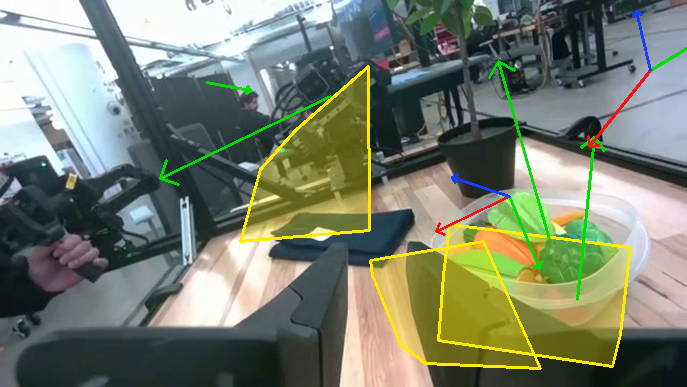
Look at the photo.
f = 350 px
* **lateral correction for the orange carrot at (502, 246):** right
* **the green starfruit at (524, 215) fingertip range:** 27.9 cm
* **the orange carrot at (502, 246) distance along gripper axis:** 21.0 cm
